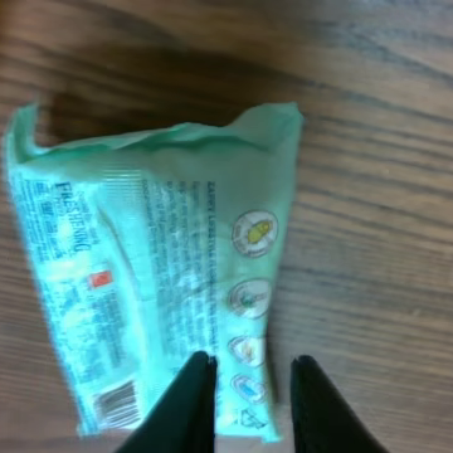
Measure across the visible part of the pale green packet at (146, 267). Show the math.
Physical span ~ 6.4 cm
Endpoints: (31, 263), (276, 272)
Span in pixels = sqrt((276 - 31)**2 + (272 - 263)**2) = 245 px
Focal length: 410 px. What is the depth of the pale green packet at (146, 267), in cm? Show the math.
Depth = focal length * physical span / span in pixels = 410 * 6.4 / 245 = 10.7 cm
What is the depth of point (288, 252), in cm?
13.5
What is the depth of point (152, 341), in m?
0.124
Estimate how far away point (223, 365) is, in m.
0.125
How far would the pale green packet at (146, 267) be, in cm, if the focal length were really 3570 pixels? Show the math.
Depth = focal length * physical span / span in pixels = 3570 * 6.4 / 245 = 93.3 cm
